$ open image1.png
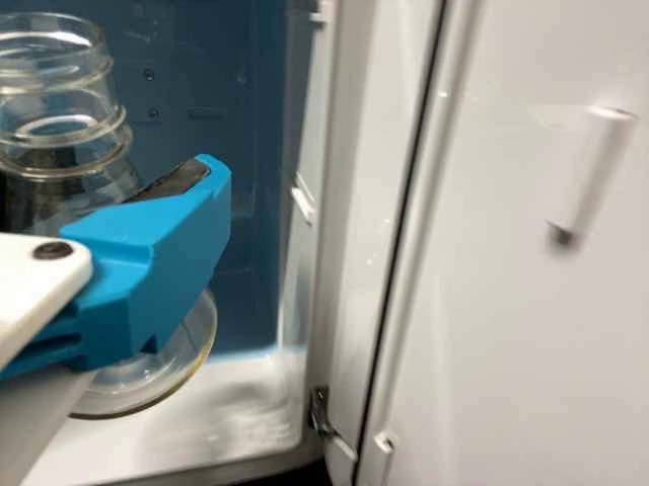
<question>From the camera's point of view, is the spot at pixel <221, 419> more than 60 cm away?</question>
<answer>no</answer>
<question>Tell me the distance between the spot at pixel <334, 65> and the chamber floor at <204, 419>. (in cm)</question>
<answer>22.3 cm</answer>
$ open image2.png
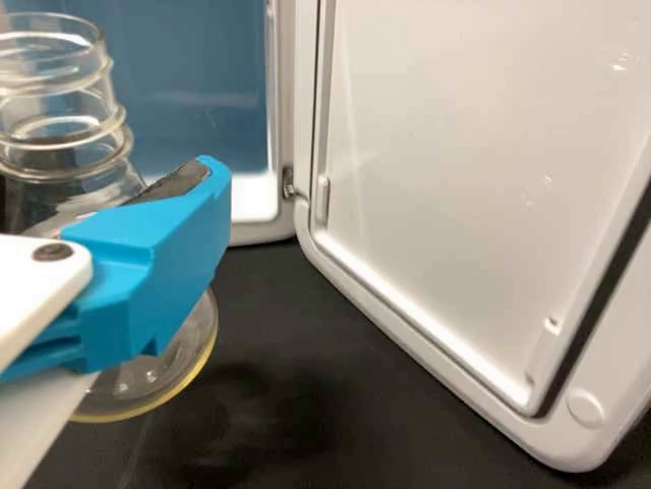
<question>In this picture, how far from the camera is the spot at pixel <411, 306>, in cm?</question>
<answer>28.0 cm</answer>
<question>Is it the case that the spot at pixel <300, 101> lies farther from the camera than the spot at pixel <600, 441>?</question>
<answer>yes</answer>
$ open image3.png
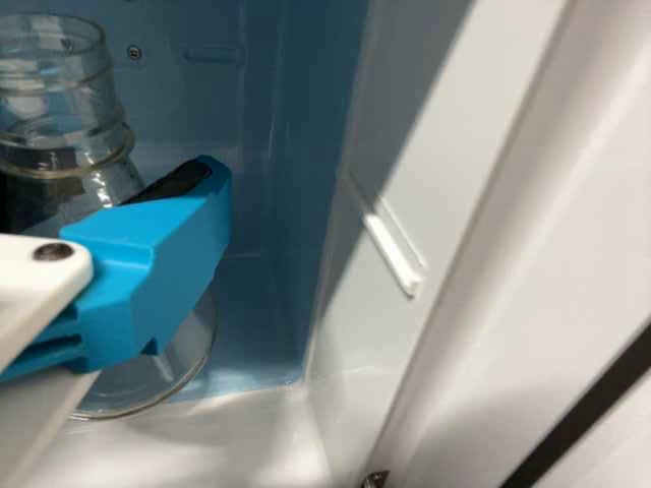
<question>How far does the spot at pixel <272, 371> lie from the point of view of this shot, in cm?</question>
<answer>24.2 cm</answer>
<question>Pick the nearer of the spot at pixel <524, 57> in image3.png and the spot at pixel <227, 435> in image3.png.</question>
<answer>the spot at pixel <524, 57> in image3.png</answer>
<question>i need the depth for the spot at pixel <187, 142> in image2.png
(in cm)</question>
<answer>45.1 cm</answer>
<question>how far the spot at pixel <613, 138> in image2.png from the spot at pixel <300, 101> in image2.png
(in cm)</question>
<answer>21.8 cm</answer>
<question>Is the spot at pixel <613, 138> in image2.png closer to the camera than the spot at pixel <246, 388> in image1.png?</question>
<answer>yes</answer>
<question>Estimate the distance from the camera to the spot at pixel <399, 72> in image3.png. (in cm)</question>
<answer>13.1 cm</answer>
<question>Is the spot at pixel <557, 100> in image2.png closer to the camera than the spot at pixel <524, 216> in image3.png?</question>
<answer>no</answer>
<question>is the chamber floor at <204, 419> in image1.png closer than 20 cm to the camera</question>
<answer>no</answer>
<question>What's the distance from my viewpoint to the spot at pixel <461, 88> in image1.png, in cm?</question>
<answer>14.8 cm</answer>
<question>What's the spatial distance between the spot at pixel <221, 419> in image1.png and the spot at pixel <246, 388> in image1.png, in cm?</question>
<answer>2.8 cm</answer>
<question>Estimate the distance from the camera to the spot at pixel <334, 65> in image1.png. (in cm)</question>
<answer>17.8 cm</answer>
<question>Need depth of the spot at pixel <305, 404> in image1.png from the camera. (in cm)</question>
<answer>25.7 cm</answer>
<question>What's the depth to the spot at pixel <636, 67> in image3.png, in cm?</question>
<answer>8.3 cm</answer>
